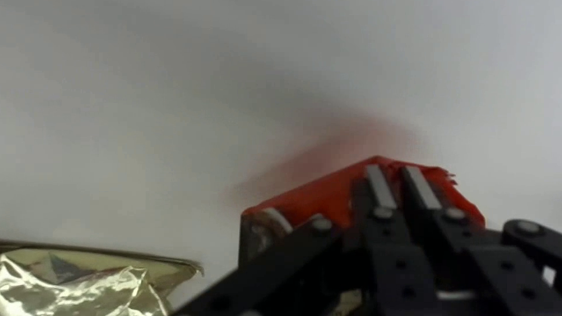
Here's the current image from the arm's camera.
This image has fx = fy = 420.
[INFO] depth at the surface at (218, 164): 22.5 centimeters
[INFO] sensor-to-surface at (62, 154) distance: 20.9 centimeters
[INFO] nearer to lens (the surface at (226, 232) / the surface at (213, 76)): The surface at (213, 76)
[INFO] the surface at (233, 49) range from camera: 15.4 centimeters
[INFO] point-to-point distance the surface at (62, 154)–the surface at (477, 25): 19.0 centimeters
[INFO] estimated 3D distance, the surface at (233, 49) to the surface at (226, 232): 18.5 centimeters
